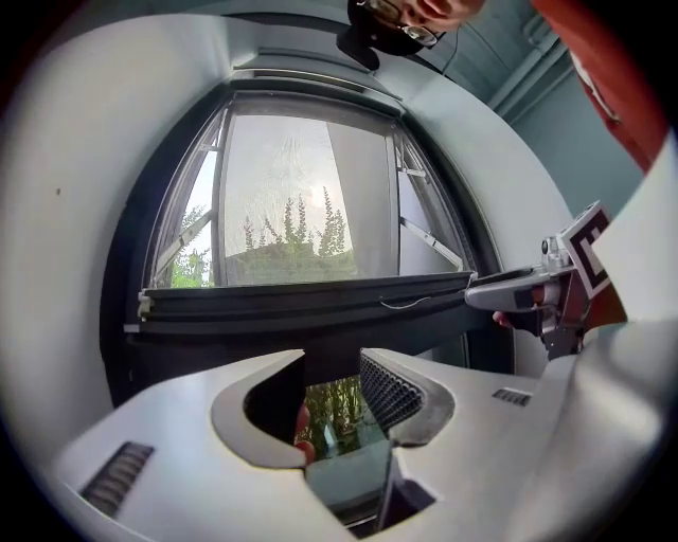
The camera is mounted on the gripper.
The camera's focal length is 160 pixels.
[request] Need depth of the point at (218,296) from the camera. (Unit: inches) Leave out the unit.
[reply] 6.6
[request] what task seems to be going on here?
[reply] maybe opening or closing a window
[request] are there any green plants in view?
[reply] yes, there are some green plants outside.
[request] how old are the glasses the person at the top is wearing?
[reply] i can't tell their age from a photo.
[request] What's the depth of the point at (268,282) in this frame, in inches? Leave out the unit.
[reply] 20.7
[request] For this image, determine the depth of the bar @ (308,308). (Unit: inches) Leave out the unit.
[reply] 7.7
